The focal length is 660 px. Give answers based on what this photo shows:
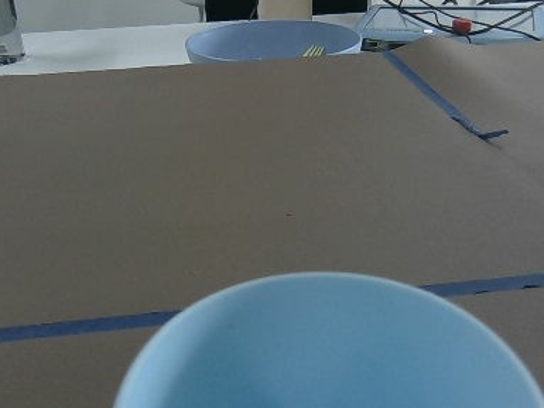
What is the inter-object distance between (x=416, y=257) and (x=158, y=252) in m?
0.127

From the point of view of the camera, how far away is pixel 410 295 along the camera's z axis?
6.48 inches

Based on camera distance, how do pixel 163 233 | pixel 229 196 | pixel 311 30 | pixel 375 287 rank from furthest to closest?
pixel 311 30 > pixel 229 196 > pixel 163 233 > pixel 375 287

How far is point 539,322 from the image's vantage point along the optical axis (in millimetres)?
270

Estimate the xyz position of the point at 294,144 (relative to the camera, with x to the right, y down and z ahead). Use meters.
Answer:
(0.015, -0.040, 0.447)

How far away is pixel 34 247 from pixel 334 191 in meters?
0.168

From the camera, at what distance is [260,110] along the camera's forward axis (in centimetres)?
51.0

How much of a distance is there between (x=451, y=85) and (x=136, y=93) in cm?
26.5

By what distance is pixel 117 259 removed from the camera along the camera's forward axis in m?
0.325

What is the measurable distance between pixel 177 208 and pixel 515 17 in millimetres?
886

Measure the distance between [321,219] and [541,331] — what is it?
0.422 ft

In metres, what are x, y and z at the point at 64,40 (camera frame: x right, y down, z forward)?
(-0.372, -0.293, 1.182)

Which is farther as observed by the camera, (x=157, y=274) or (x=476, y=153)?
(x=476, y=153)

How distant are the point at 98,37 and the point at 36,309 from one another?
0.992m

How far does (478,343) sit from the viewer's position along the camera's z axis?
0.153 metres

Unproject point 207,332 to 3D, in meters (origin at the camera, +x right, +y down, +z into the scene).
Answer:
(-0.016, 0.032, 0.163)

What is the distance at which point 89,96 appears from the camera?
0.556 meters

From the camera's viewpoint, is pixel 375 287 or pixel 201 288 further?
pixel 201 288

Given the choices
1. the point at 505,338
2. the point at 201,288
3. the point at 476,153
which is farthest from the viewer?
the point at 476,153

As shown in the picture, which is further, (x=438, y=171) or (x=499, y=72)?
(x=499, y=72)

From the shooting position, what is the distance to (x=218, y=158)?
43.2 cm

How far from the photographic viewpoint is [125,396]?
14.2 centimetres

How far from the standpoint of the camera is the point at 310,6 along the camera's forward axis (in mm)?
1196
